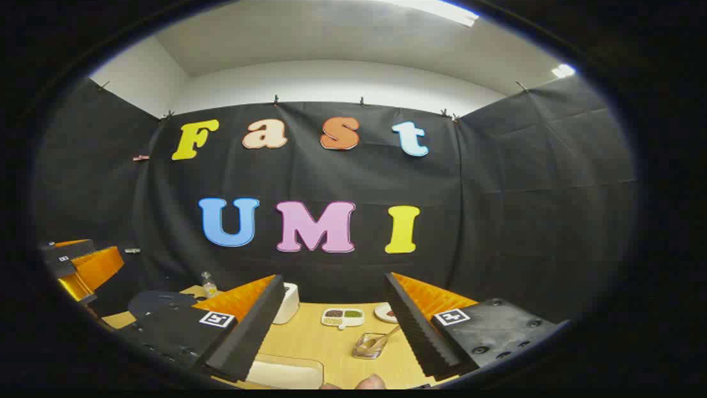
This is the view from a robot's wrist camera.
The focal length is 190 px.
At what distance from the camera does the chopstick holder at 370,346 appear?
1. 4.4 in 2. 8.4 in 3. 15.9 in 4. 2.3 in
3

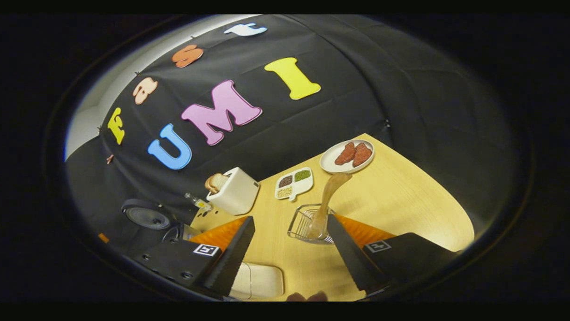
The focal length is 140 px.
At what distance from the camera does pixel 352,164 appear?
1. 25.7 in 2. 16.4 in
2

